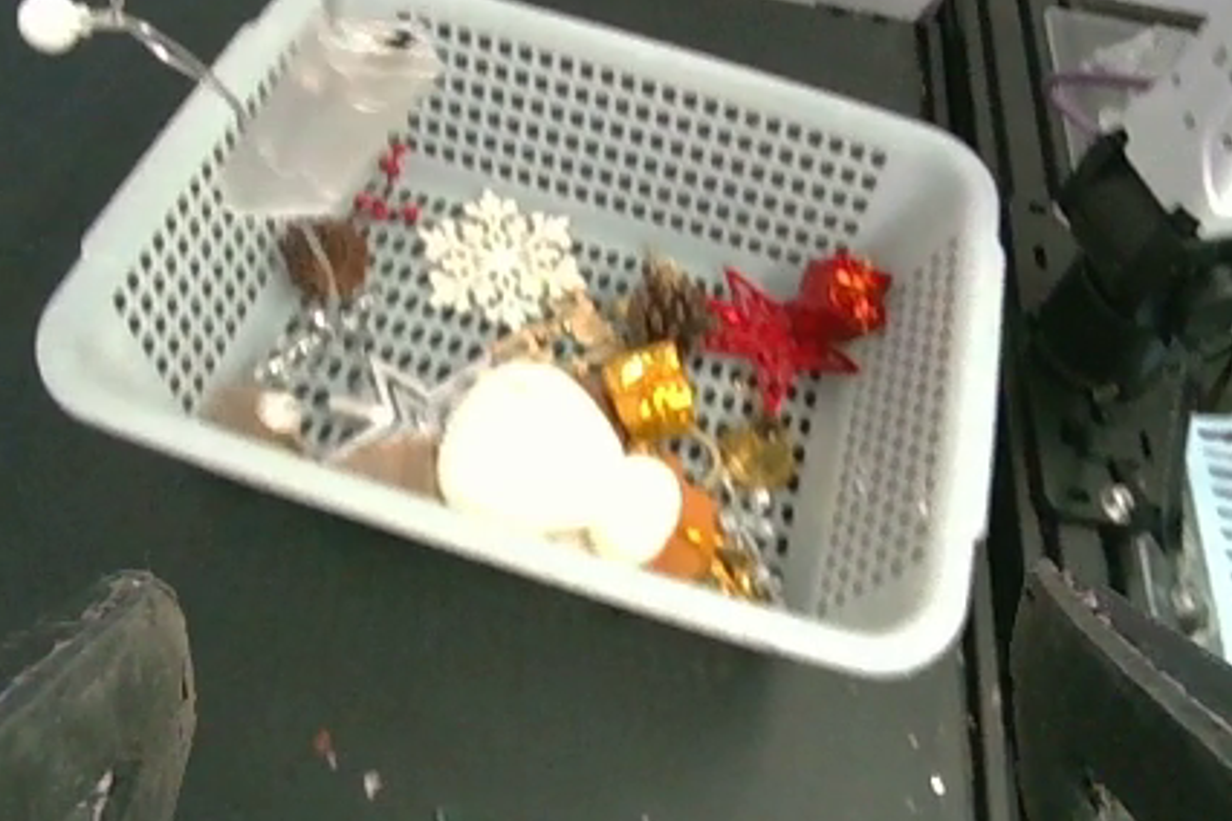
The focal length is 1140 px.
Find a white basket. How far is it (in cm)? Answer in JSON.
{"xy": [675, 151], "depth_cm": 56.6}
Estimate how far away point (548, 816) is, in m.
0.428
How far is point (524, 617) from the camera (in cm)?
47.3
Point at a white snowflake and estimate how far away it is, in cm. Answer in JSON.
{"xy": [501, 264], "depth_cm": 57.3}
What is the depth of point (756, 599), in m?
0.478
